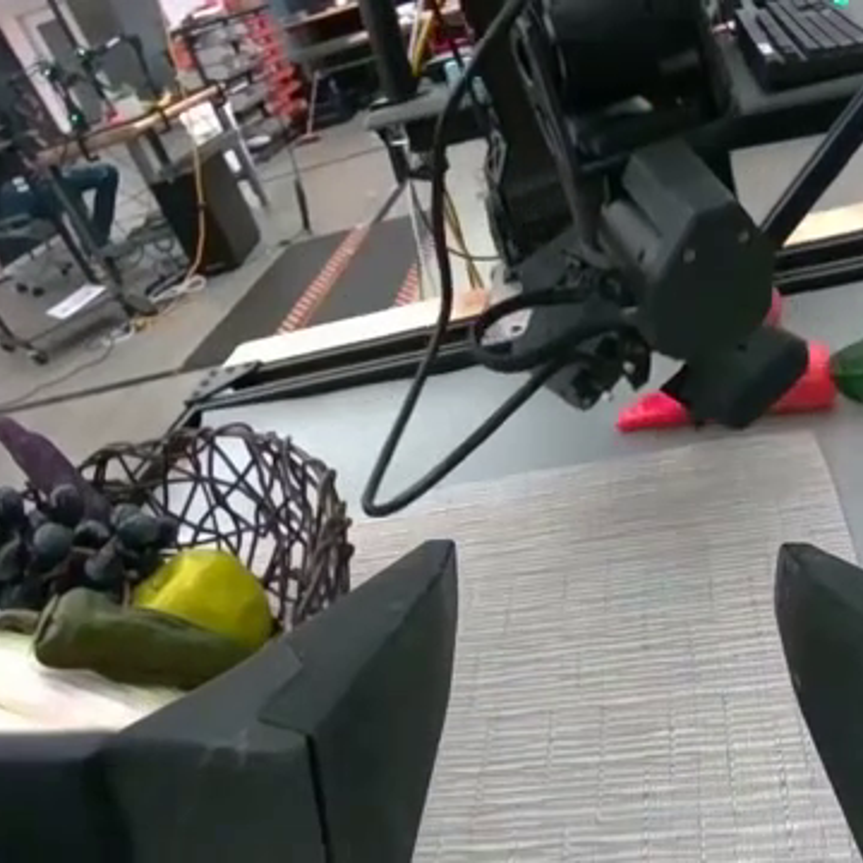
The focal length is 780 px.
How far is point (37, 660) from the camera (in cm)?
35.7
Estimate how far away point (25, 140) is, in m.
3.490
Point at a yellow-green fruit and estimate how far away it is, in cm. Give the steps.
Position in the image: (202, 588)
Edges: (157, 570), (270, 611)
Span in pixels = √((270 − 157)² + (611 − 570)²) = 120 px
Physical span ≈ 6.1 cm
Distance from the camera = focal length × physical span / span in pixels = 780 × 6.1 / 120 = 39.6 cm
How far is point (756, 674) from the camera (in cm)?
34.8
